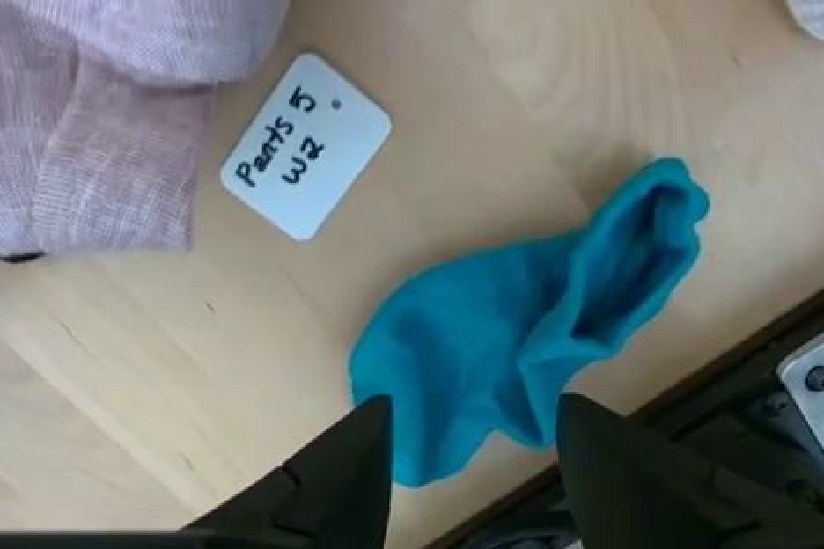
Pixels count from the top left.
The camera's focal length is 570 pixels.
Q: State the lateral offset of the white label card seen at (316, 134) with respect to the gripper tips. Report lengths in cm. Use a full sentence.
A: The left-right offset of the white label card seen at (316, 134) with respect to the end effector is 4.3 centimetres left.
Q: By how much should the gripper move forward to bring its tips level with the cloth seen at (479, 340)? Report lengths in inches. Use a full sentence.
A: The approach-axis offset between the TCP and the cloth seen at (479, 340) is 3.0 inches.
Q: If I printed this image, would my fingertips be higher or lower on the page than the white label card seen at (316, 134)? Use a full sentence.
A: In the image, the fingertips appear lower than the white label card seen at (316, 134).
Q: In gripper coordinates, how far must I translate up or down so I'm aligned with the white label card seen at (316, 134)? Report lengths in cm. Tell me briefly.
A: Go 4.8 centimetres up.
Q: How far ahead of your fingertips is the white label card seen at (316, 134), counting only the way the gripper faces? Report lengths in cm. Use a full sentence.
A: To be level with the white label card seen at (316, 134), the gripper must still advance 9.2 centimetres.
